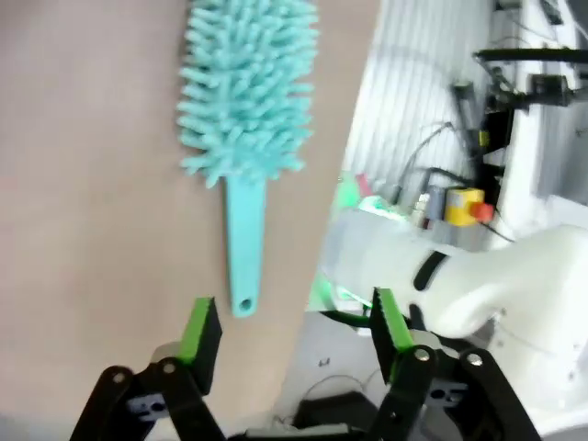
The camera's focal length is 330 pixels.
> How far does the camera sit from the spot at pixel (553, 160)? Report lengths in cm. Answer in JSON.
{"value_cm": 75.5}
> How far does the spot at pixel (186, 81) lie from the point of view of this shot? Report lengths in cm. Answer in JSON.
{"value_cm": 23.4}
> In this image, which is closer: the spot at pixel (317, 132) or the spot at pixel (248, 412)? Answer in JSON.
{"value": "spot at pixel (317, 132)"}
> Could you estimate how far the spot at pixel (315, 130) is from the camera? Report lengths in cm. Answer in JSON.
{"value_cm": 31.0}
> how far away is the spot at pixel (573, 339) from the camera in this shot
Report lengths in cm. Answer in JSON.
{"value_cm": 22.9}
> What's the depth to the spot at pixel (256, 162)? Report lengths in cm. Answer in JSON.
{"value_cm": 26.3}
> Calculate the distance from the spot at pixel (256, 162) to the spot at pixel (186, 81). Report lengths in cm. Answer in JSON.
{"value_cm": 8.6}
